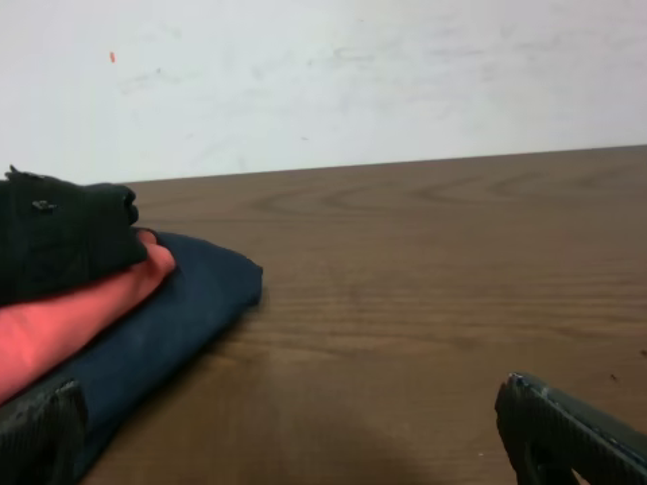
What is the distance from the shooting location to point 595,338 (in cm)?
33.3

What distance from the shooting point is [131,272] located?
0.247 m

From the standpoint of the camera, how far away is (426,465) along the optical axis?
0.252 meters

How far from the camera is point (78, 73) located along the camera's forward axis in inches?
21.09

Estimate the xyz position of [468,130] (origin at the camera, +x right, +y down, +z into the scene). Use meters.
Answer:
(0.196, -0.153, 0.610)

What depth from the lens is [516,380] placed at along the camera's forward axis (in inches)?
3.68

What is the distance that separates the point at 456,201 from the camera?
1.710 feet

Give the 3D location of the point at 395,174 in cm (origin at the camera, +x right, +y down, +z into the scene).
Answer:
(9.4, -9.1, 59.0)

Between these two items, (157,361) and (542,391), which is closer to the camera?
(542,391)

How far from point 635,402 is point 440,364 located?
118mm

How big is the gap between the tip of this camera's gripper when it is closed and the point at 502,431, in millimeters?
47

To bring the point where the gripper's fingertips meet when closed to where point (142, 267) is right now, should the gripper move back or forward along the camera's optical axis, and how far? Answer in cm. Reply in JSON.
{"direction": "forward", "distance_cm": 15.8}

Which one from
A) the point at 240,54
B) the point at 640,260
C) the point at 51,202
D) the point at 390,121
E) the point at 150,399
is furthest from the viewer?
the point at 390,121

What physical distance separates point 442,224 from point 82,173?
49.4 centimetres

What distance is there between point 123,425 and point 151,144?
0.417 metres

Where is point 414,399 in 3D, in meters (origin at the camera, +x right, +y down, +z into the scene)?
(0.059, 0.103, 0.291)

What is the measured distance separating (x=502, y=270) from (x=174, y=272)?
28.7 cm

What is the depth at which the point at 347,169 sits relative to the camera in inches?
24.05

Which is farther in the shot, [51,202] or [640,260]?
[640,260]

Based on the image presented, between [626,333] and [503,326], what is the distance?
8.6cm

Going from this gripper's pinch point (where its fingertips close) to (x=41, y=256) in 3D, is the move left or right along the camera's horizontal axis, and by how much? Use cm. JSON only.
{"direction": "left", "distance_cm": 13.2}

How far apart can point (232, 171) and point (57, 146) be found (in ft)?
0.803

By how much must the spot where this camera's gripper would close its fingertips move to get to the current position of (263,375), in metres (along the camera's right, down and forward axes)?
(-0.035, 0.060, 0.213)

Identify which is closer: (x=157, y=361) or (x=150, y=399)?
(x=157, y=361)

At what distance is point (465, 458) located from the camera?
256 millimetres

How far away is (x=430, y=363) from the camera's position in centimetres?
31.6

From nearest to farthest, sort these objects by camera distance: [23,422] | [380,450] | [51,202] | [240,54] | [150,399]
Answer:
[23,422] < [51,202] < [380,450] < [150,399] < [240,54]
